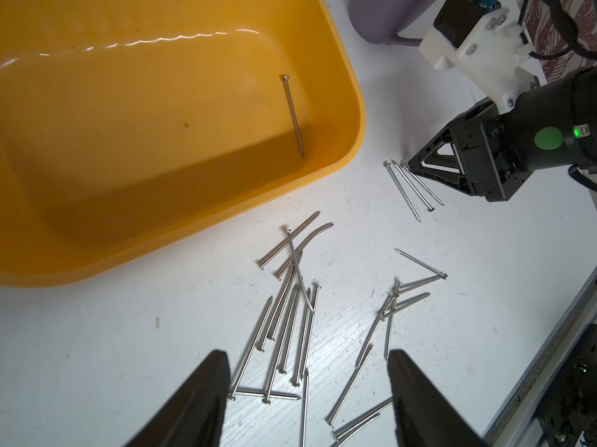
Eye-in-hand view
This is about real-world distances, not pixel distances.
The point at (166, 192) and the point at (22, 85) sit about 10.6 cm from each other.
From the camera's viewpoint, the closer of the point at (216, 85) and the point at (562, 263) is the point at (216, 85).
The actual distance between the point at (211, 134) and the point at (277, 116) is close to 6.3 cm.
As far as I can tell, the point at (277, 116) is 23.4 cm from the camera.
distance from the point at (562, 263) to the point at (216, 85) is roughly 54.5 cm
